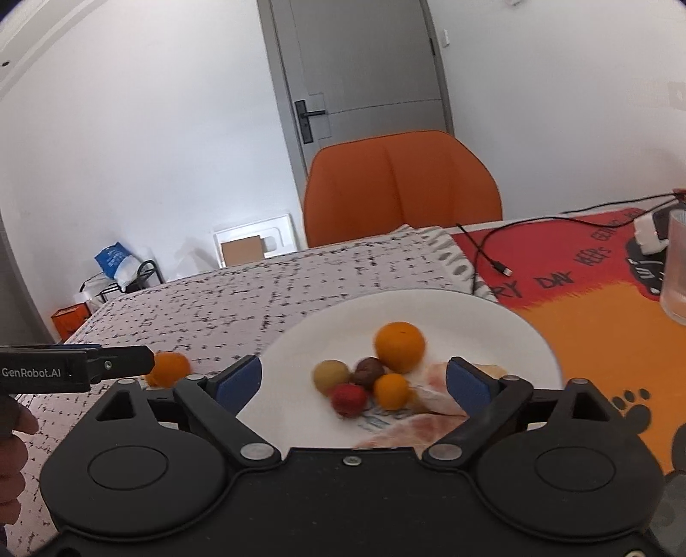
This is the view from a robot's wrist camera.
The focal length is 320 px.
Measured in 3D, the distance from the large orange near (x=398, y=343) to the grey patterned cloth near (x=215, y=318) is 10 inches.
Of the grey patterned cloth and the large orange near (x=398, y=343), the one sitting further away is the grey patterned cloth.
